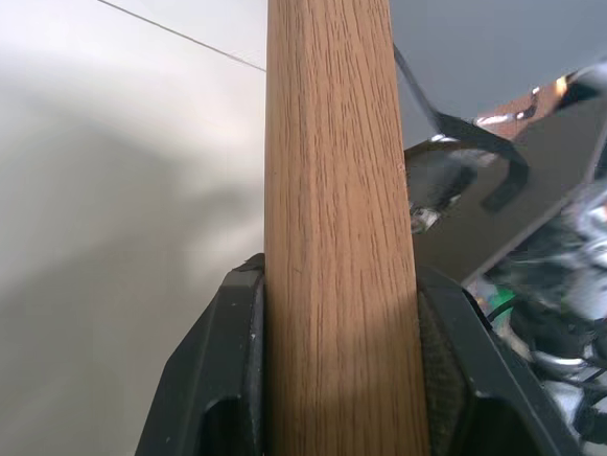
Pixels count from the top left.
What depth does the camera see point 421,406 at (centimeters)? 6.9 cm
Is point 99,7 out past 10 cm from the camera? yes
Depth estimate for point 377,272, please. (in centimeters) 7.5 cm
